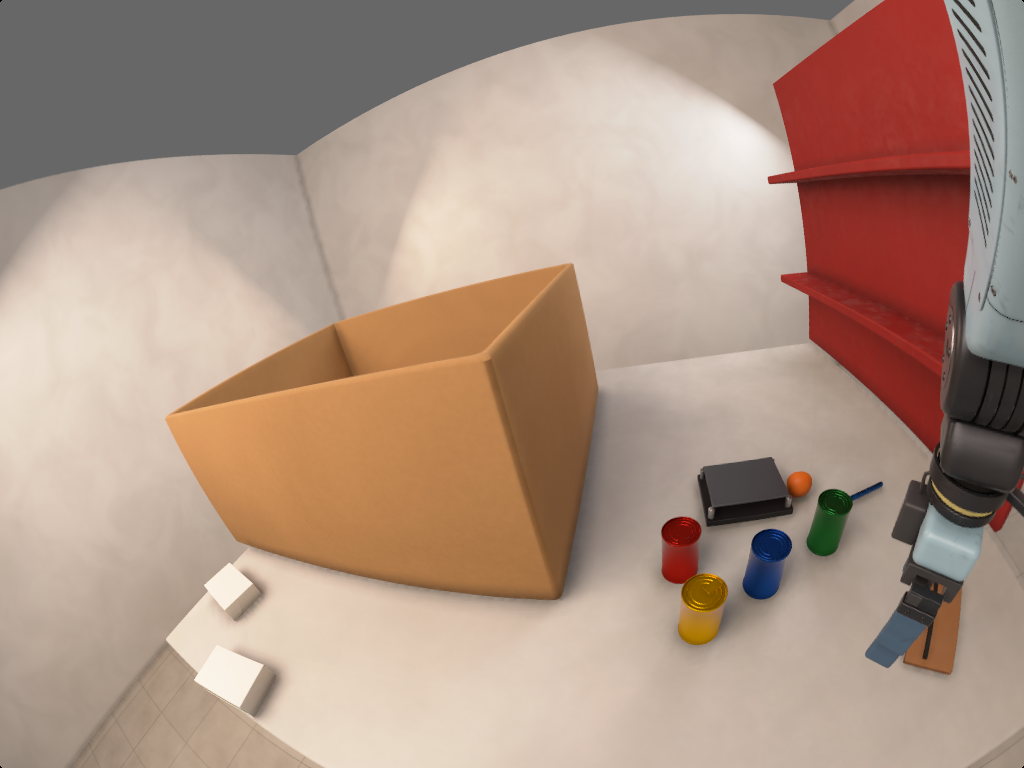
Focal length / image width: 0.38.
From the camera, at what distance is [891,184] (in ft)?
1.54

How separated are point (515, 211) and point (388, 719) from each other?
261.7cm

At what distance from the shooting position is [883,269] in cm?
60.0

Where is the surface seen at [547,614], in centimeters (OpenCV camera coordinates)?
(5.6, 36.3, 53.0)

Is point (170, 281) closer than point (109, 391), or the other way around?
point (109, 391)

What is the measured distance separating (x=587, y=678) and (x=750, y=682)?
221mm

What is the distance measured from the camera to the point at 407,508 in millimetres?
537

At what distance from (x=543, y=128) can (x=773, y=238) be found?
1.68 m

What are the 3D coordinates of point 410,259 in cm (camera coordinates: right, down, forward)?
(-77.0, -94.5, 275.0)

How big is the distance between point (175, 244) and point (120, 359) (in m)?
0.80

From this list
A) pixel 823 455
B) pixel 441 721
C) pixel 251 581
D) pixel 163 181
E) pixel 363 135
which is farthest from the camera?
pixel 363 135

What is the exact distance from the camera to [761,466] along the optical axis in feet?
2.05

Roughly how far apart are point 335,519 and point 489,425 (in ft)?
1.30

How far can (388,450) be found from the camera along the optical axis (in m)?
0.49

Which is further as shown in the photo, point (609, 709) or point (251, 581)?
point (251, 581)

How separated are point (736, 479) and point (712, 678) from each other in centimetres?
37.7

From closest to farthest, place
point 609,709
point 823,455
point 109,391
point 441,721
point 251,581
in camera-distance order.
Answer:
point 609,709 < point 441,721 < point 823,455 < point 251,581 < point 109,391

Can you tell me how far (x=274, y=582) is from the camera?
27.43 inches

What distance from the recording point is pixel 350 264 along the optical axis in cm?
289.6

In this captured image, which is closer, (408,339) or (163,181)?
(408,339)

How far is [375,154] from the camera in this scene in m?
2.45

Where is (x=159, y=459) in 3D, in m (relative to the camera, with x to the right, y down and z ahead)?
(-1.964, 0.421, 1.478)

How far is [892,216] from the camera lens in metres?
0.51
